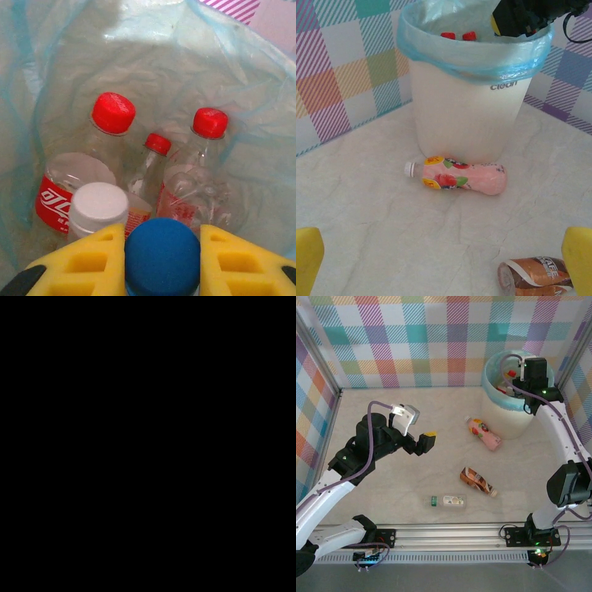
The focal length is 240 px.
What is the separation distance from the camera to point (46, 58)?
185 mm

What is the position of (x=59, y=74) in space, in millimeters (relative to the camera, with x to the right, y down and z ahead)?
(-73, -61, 203)

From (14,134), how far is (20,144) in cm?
1.1

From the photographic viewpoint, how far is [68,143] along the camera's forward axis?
260 mm

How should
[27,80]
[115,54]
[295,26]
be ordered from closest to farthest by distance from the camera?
[27,80] < [115,54] < [295,26]

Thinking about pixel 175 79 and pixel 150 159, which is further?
pixel 150 159

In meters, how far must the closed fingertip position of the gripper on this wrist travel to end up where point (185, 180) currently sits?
0.141

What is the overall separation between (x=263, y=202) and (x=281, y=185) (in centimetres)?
2.2

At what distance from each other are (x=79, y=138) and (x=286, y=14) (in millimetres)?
318

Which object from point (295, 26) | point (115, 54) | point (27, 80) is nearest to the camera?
point (27, 80)

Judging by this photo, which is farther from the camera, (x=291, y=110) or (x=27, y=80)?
(x=27, y=80)

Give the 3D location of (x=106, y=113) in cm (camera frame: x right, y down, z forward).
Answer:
(-2.8, -2.4, 16.9)

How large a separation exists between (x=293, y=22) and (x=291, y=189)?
28.1 centimetres

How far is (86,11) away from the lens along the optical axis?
177mm

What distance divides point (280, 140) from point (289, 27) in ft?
0.839

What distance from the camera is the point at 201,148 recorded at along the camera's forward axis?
0.224 m

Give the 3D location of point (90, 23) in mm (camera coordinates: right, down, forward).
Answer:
(-43, -94, 185)

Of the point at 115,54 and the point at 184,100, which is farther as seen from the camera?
the point at 184,100

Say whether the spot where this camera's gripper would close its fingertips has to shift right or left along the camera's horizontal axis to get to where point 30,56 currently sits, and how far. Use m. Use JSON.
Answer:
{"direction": "left", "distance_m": 0.090}

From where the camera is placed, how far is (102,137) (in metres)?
0.176

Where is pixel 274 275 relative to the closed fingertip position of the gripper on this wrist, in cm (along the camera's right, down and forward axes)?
(2.0, -0.9, -4.4)

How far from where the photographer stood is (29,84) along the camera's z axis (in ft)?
0.610

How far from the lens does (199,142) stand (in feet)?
0.729

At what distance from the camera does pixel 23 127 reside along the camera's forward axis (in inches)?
7.74

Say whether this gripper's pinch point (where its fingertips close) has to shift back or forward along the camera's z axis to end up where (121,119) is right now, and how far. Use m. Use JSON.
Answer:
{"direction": "forward", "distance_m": 0.079}

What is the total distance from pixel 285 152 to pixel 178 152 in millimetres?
108

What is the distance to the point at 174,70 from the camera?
217mm
